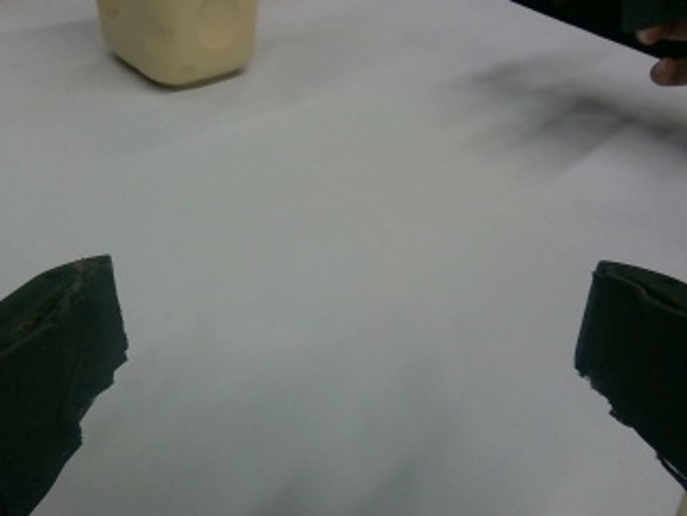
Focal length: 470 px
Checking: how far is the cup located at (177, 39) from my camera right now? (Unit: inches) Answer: It's roughly 10.4 inches from the lens.
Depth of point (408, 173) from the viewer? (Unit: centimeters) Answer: Looks like 27.6 centimeters.
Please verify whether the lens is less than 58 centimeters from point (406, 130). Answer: Yes.
